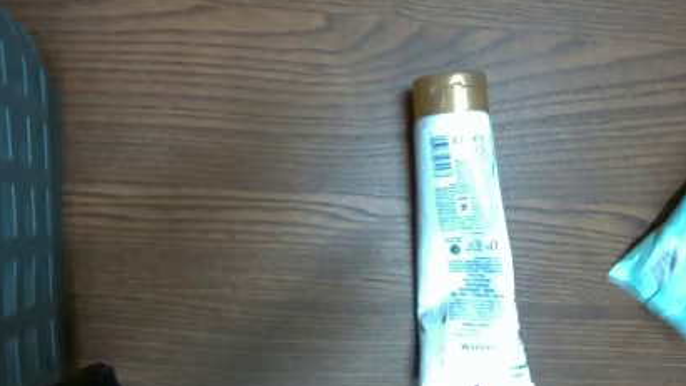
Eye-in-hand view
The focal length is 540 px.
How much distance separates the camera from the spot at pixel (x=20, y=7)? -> Roughly 14.5 inches from the viewpoint.
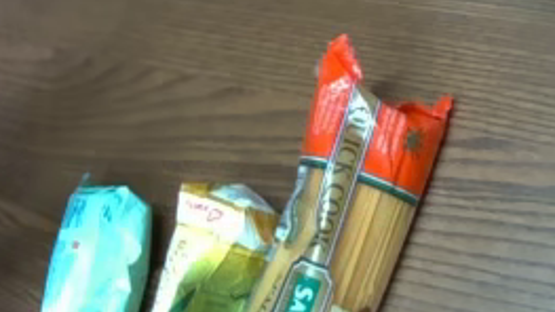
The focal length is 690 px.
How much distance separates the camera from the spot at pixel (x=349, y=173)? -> Roughly 14.0 inches from the viewpoint.
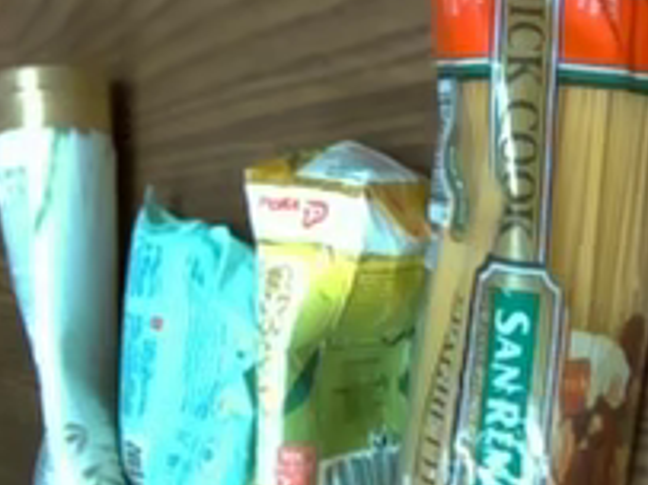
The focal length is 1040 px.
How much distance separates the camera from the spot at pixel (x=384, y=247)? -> Roughly 12.2 inches from the viewpoint.
